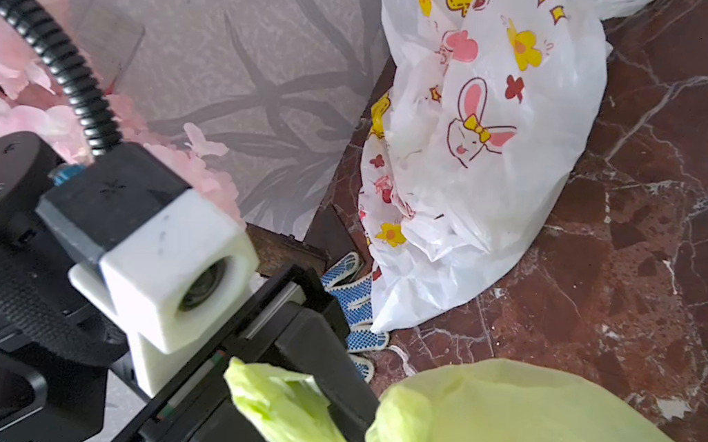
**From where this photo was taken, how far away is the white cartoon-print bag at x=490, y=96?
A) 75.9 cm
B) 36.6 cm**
B)

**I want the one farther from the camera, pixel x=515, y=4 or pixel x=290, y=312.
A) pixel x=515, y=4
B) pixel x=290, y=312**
A)

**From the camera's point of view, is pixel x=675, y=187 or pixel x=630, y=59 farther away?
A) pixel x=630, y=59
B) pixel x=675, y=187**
A)

